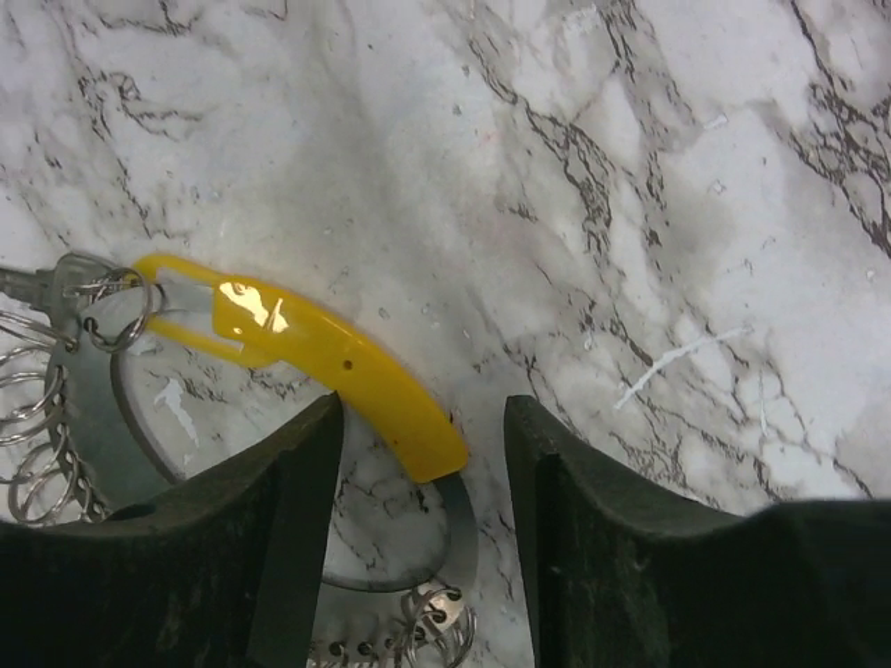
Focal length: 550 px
left or right from the fingertips to the silver key at (38, 288) = left
the curved yellow plastic segment at (276, 323) separation from fingertips = 45 millimetres
the silver key at (38, 288) offset from the fingertips along pointing direction = 29 millimetres
